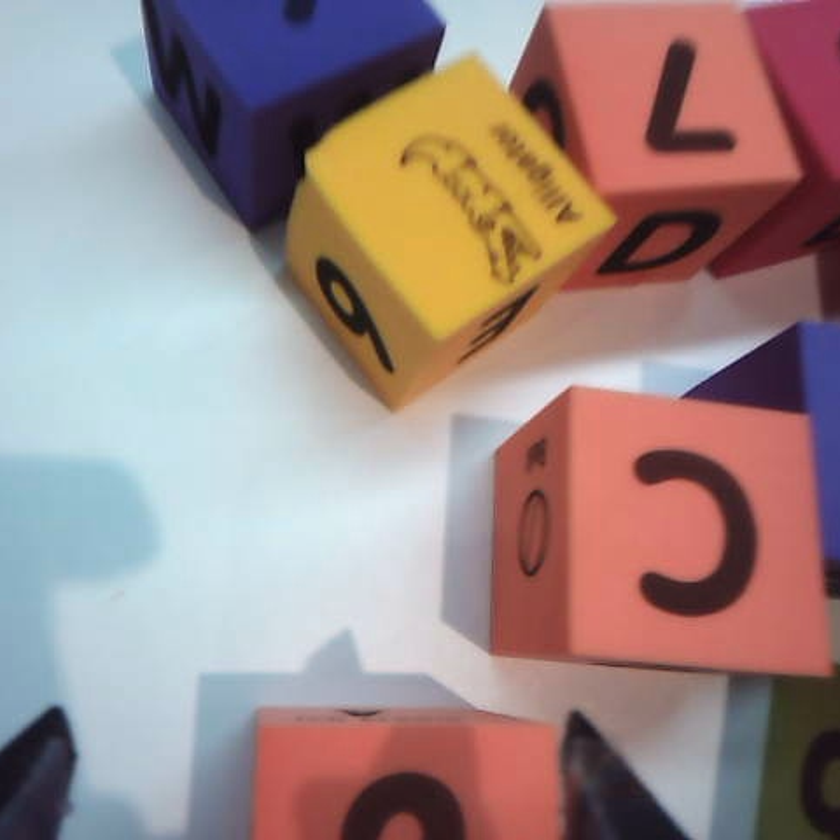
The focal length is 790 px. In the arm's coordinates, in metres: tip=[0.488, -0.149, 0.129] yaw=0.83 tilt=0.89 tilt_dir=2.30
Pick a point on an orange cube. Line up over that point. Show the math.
Orange cube: at (405, 781)
Going straight down, the gripper lands at: (304, 738)
Gap right in the picture ≈ 0.016 m
Gap up in the picture ≈ -0.006 m
Picture right, in the arm's axes = (cos(yaw), sin(yaw)) = (cos(0.83), sin(0.83)) = (0.675, 0.738)
Picture up, in the arm's axes = (-sin(yaw), cos(yaw)) = (-0.738, 0.675)
Move = gap right × picture right + gap up × picture up = 0.016 × (0.675, 0.738) + (-0.006) × (-0.738, 0.675) = (0.015, 0.008) m
Goal = tip + move = (0.488, -0.149) + (0.015, 0.008) = (0.503, -0.141) m
Length of the move = √(0.015² + 0.008²) = 0.017 m
Lined up already (within 0.02 m)? 0.017 < 0.02, so yes
